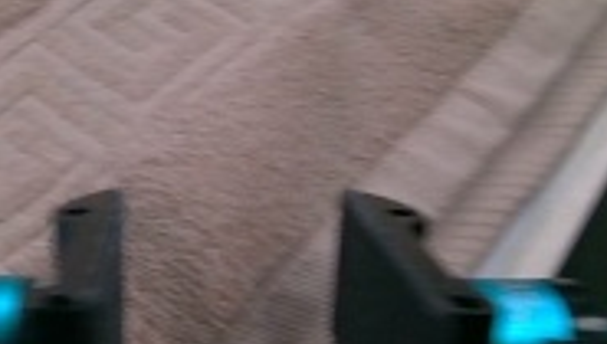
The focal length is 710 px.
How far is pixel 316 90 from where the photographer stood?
17.0cm

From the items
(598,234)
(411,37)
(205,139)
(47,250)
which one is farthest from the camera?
(598,234)

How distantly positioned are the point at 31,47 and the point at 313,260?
0.080m

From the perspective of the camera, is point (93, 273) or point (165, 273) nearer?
point (93, 273)

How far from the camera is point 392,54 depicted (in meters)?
0.184

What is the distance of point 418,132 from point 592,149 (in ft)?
0.143

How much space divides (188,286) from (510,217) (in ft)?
0.210

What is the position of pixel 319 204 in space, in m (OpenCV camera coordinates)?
(0.003, 0.007, 0.147)

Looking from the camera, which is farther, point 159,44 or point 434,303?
point 159,44

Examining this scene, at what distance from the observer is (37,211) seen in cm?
13.4

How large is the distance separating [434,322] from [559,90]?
0.120 meters

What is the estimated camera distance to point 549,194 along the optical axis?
15.9 centimetres

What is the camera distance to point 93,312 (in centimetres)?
7.2

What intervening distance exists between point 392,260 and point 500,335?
0.014m

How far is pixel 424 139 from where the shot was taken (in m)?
0.158

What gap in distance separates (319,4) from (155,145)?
0.204ft

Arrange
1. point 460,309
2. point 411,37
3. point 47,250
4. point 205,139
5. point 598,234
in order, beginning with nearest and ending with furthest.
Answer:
point 460,309 → point 47,250 → point 205,139 → point 411,37 → point 598,234

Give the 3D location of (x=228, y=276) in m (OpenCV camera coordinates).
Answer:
(-0.015, 0.020, 0.138)

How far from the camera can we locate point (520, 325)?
0.077 metres

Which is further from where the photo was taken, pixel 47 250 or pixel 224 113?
pixel 224 113

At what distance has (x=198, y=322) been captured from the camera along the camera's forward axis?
0.132 metres

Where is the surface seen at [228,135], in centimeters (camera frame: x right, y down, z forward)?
(-1.7, -0.8, 15.4)

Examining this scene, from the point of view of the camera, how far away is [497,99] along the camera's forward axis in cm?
17.2
